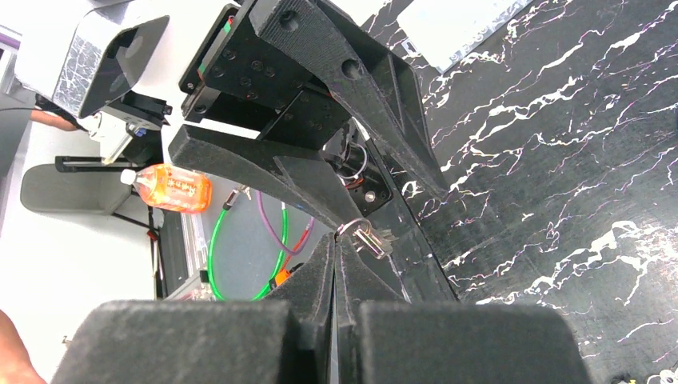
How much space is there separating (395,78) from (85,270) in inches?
101.58

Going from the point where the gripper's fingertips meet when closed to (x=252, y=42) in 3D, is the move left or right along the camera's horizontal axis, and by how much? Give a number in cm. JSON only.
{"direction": "left", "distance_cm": 3.6}

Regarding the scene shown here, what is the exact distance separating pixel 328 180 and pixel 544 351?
190 mm

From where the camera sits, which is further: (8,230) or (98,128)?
(8,230)

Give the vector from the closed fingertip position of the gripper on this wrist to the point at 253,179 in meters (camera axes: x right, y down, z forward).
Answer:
(-0.045, -0.028, 0.037)

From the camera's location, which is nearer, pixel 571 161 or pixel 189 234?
pixel 571 161

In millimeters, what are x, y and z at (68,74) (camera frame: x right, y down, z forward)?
(-94, -42, 119)

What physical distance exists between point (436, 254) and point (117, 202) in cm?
235.9

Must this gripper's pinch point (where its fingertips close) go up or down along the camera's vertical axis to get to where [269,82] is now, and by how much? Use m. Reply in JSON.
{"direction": "up", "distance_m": 0.075}

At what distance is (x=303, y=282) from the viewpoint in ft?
0.298

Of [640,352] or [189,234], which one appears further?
[189,234]

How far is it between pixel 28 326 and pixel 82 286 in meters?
0.320

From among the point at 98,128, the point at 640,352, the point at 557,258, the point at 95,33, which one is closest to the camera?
the point at 95,33

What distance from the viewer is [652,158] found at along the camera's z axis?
38.1cm

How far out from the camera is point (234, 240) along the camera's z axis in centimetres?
79.6

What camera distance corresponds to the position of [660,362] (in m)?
0.341

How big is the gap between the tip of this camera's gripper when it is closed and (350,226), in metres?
0.047

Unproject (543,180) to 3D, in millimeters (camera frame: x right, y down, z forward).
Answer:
(262, -19, 442)

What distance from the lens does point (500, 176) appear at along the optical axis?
0.476 m

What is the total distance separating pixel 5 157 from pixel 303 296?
1.007 metres

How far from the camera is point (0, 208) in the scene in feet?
6.408

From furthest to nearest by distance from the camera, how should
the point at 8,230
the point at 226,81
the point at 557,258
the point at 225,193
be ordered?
the point at 8,230 → the point at 225,193 → the point at 557,258 → the point at 226,81

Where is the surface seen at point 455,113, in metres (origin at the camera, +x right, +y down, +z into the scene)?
(0.181, -0.129, 0.540)

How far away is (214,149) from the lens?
0.559 feet

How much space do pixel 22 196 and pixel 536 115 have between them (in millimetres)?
2624

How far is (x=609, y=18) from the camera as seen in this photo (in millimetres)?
440

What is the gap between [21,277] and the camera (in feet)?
6.164
